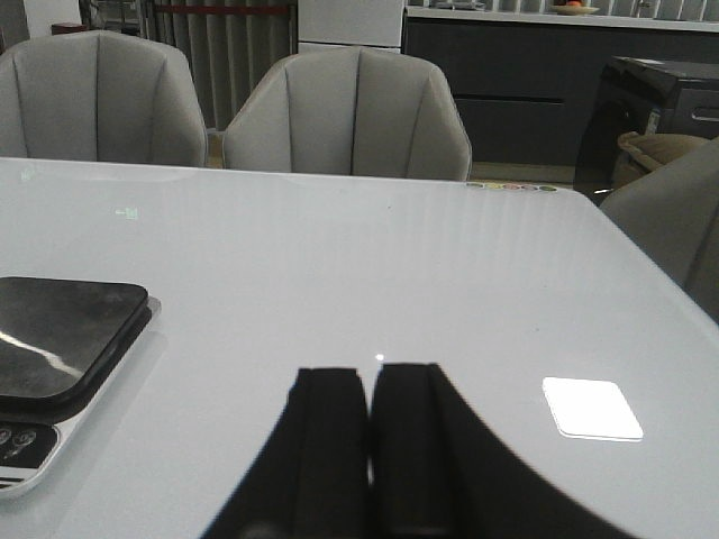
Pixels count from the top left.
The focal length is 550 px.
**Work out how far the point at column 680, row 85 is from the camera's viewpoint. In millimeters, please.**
1641

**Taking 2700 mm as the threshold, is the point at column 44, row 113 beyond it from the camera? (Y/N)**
N.

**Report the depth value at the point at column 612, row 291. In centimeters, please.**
57.6

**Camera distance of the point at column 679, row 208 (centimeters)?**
75.7

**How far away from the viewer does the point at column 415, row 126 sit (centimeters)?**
111.6

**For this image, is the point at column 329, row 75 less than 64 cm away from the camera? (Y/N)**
N.

